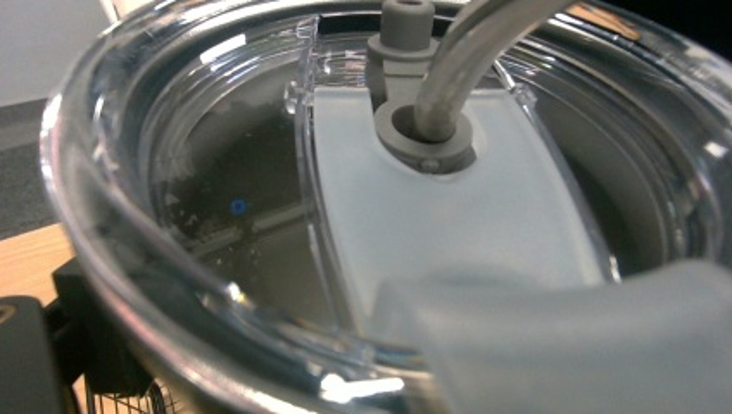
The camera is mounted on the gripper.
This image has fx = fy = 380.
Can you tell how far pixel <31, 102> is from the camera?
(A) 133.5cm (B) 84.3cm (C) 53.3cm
(A) 133.5cm
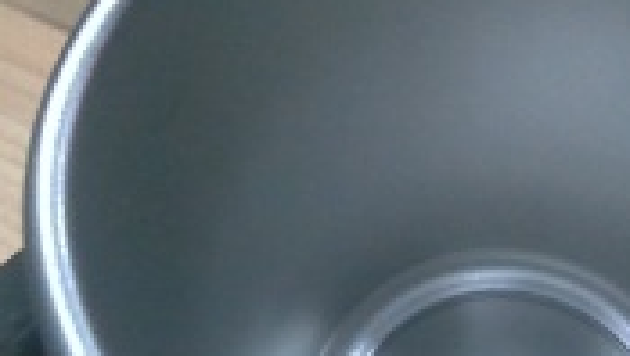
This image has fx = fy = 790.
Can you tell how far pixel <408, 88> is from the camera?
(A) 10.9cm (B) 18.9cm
(A) 10.9cm
